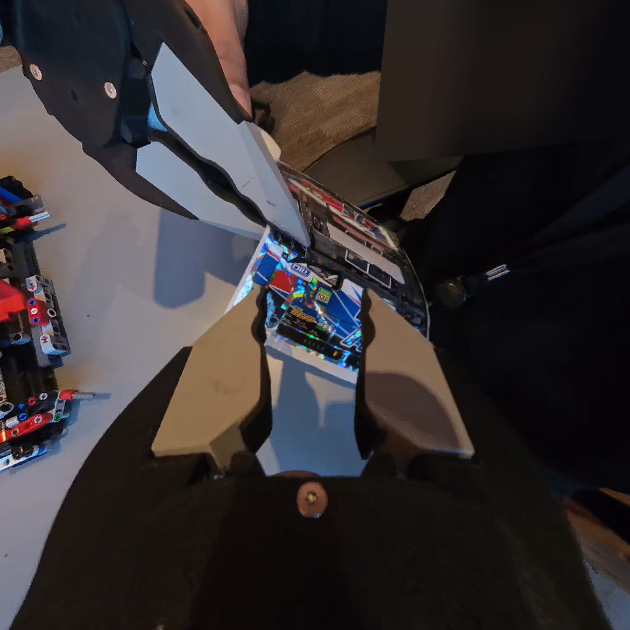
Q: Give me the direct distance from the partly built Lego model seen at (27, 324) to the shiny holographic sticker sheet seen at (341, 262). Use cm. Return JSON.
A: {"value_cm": 26.2}
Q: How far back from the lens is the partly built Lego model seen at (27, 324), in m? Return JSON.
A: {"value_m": 0.218}
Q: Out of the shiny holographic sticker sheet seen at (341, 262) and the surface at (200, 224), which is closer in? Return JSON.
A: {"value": "shiny holographic sticker sheet seen at (341, 262)"}
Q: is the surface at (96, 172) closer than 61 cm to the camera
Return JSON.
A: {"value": true}
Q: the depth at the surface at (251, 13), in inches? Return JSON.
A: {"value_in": 6.9}
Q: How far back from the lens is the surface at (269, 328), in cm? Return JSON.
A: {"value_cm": 15.8}
